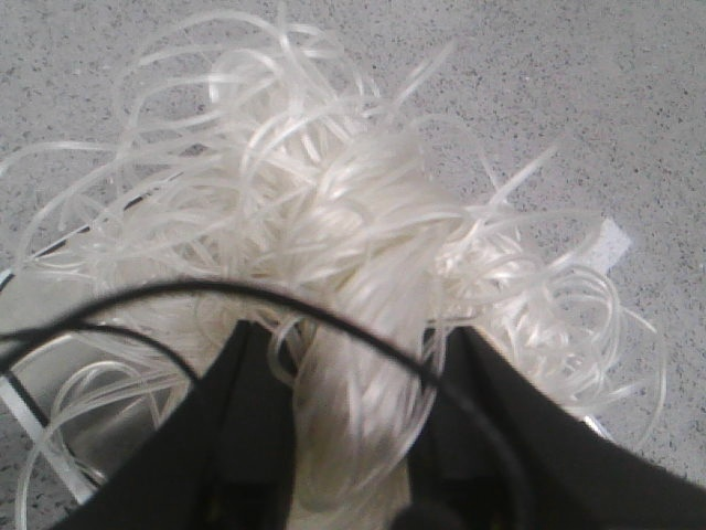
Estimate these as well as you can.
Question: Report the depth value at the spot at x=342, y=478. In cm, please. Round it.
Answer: 10

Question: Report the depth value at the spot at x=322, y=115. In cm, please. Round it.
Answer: 13

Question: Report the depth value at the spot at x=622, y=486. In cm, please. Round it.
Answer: 7

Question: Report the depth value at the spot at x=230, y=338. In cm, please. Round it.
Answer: 10

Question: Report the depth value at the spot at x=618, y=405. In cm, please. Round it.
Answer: 24

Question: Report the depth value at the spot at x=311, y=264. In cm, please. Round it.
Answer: 11

